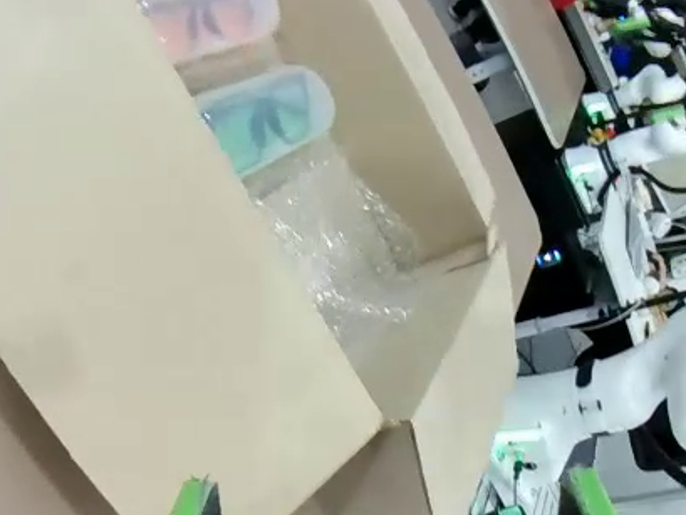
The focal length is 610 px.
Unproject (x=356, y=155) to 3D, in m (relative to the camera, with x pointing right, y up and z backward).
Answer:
(0.011, 0.088, -0.519)

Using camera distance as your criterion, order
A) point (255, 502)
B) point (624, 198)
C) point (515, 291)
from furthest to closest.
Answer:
point (624, 198)
point (515, 291)
point (255, 502)

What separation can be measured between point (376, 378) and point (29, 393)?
20.2 cm

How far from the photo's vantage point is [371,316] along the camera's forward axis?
44.1 centimetres

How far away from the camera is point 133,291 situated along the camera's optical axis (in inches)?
9.43

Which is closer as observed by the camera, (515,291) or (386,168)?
(386,168)

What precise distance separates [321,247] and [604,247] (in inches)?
67.17

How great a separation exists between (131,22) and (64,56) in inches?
1.41

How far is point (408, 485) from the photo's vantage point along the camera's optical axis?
46.4cm

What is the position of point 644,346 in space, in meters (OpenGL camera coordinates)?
(0.438, -0.123, -0.803)

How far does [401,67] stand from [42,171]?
1.061ft

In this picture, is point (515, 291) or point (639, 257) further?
point (639, 257)

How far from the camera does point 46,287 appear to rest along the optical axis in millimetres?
219

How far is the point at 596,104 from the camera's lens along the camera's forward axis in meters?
2.42

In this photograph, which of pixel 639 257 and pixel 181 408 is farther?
pixel 639 257

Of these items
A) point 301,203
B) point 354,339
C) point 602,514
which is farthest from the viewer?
point 301,203

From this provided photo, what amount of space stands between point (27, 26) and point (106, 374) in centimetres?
15.2

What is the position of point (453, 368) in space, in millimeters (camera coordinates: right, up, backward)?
(68, -67, -363)

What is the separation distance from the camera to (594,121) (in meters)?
2.35

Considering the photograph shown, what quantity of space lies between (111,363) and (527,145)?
1.93 m

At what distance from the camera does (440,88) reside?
1.701ft

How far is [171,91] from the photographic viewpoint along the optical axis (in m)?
0.26

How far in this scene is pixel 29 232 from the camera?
218mm
